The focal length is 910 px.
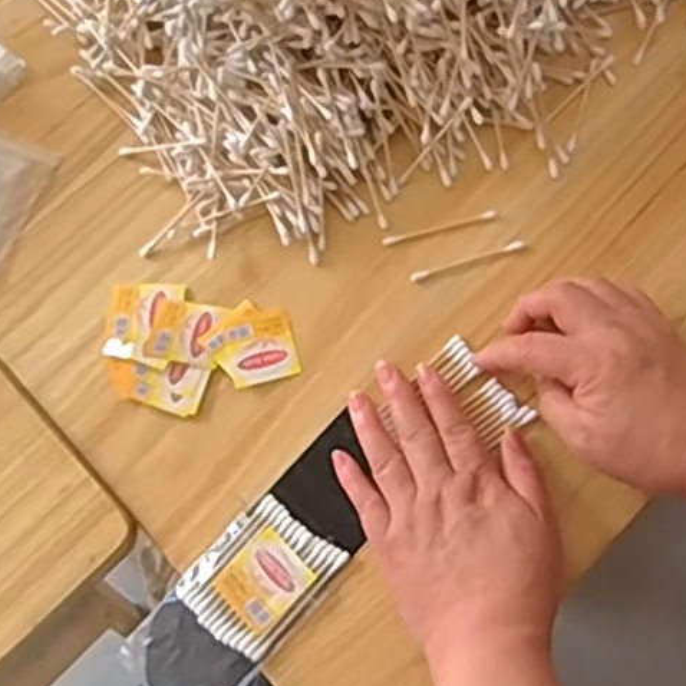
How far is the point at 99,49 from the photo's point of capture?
2.026ft

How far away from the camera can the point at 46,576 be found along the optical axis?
20.67 inches

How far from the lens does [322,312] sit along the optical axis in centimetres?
55.2

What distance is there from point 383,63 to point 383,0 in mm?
41

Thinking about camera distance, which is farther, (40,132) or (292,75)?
(40,132)

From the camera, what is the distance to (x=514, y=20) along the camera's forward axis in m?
0.536

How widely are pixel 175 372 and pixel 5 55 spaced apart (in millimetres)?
263

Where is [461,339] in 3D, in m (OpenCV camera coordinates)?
(0.070, -0.002, 0.532)

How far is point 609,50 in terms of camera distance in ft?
1.887

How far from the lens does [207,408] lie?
0.544 metres

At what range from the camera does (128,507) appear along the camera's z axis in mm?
533

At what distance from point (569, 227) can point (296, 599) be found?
0.267m

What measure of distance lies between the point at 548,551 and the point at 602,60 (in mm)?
319

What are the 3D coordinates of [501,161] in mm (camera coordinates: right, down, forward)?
(99, -114, 562)

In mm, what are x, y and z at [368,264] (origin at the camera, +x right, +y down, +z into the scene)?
(16, -48, 557)

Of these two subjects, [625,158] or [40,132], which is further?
[40,132]

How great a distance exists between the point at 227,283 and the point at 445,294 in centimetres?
13.3

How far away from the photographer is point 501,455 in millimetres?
497

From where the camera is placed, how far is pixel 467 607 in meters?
0.447

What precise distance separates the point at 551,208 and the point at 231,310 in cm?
20.5

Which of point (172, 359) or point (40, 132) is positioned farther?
point (40, 132)
